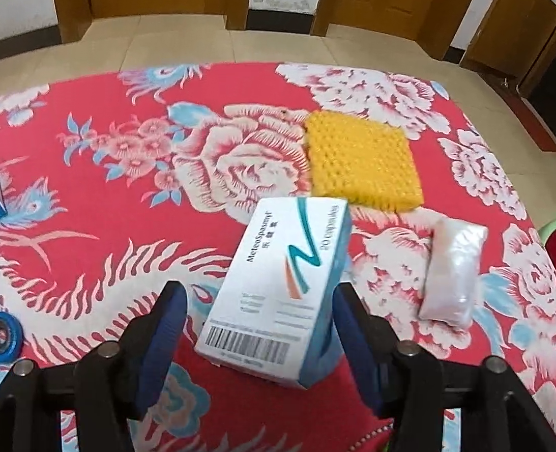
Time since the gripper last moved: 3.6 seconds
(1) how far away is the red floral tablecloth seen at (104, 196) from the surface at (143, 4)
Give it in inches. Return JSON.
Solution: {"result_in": 68.6}
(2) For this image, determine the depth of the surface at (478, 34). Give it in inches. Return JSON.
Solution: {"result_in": 58.6}
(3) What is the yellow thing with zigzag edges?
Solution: A piece of cloth
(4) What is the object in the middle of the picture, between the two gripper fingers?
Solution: It is a small white and teal box.
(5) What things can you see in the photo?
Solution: Box, yellow cloth, small whitish item, floral cloth, black gripper fingers
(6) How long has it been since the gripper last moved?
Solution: It has been 3.6 seconds since the gripper last moved.
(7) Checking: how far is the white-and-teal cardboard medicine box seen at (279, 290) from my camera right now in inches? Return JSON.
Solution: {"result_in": 5.1}
